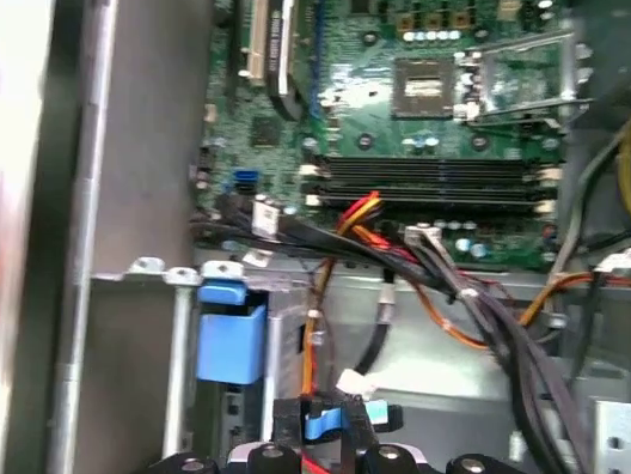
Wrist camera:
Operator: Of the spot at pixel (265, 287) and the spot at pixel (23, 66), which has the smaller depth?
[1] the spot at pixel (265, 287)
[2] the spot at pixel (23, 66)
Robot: [1]
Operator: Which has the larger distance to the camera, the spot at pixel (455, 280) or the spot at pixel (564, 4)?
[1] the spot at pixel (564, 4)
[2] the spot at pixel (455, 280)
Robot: [1]
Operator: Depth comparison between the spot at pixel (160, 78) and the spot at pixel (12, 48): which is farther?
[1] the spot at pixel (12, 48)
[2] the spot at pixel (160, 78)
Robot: [1]
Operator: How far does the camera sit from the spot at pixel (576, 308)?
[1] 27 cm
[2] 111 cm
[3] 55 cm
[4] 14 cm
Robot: [1]
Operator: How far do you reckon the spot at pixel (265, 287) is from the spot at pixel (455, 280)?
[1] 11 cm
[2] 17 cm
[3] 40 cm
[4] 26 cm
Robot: [1]
